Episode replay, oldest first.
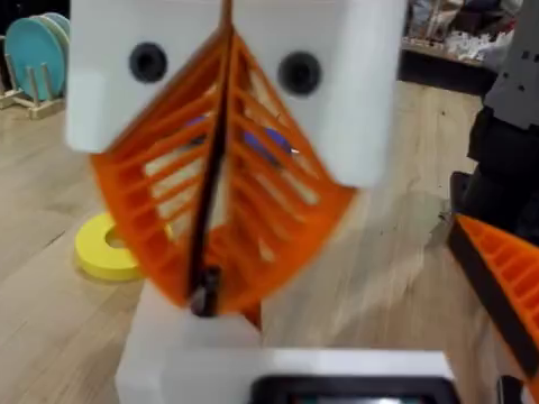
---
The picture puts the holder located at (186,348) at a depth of 11.4 centimetres.
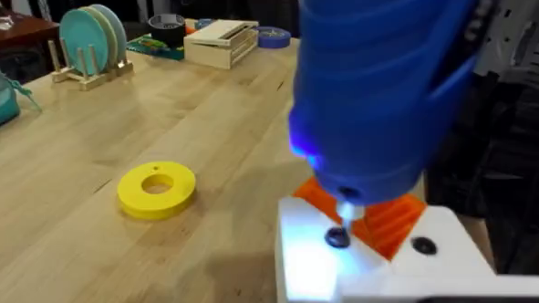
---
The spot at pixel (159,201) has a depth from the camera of 37.0 centimetres.
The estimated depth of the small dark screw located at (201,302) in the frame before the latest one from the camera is 16.0 centimetres.
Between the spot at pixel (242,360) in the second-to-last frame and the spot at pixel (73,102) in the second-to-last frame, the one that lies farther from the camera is the spot at pixel (73,102) in the second-to-last frame.
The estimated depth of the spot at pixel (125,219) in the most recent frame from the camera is 36.4 centimetres.
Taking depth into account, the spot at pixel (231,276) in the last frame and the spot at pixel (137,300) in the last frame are 8.5 centimetres apart.
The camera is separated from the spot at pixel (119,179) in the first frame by 15.3 centimetres.
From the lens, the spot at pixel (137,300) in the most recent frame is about 29.0 centimetres away.
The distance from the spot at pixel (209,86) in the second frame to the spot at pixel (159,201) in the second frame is 34.4 centimetres.
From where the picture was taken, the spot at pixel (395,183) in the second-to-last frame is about 55.5 centimetres away.
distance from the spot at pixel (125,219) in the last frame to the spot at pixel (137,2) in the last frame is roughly 276.4 centimetres
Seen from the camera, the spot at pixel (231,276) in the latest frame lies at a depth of 31.8 centimetres.
